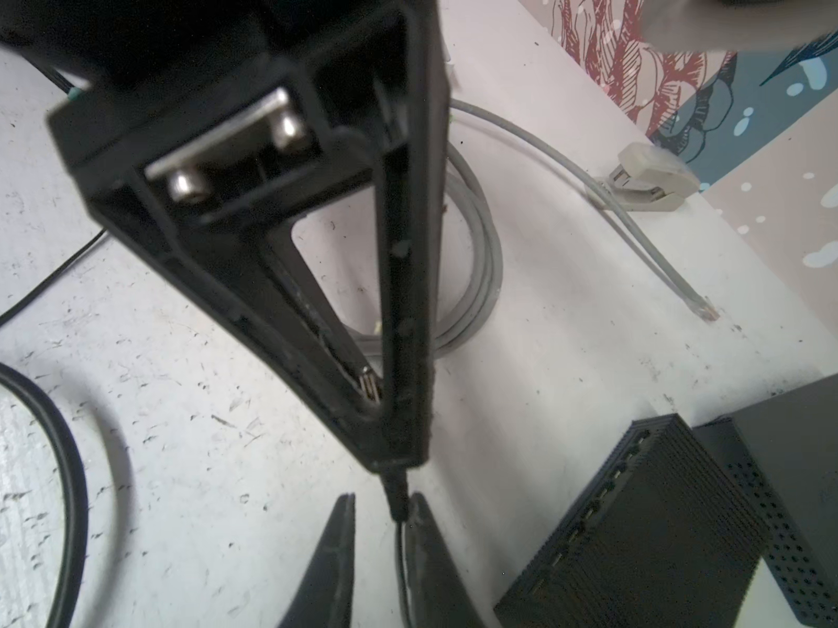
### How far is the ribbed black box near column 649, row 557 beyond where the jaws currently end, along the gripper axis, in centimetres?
around 3.1 centimetres

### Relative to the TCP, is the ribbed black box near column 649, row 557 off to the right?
yep

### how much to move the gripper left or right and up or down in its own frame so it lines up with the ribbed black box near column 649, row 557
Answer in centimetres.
right by 12.2 centimetres; down by 7.6 centimetres

